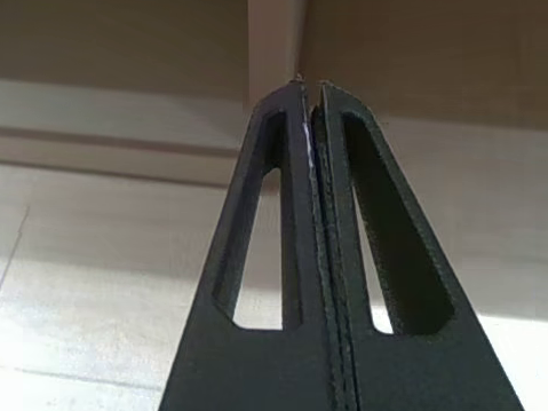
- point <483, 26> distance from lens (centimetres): 104
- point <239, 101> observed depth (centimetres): 87
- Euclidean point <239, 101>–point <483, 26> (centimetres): 40
